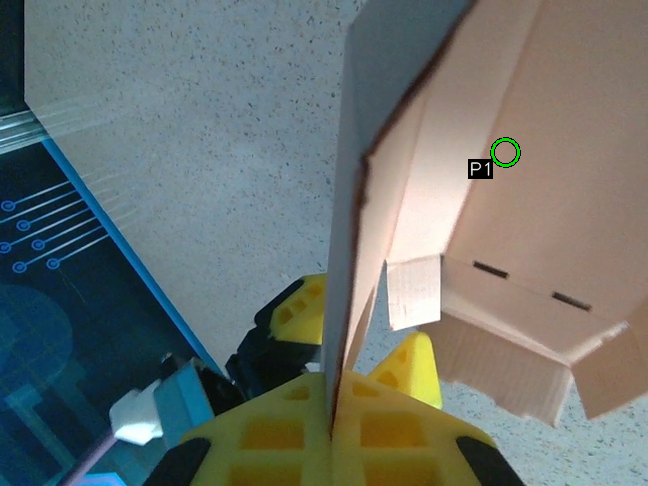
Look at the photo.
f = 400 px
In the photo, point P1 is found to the right of the gripper.
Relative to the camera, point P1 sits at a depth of twenty centimetres.
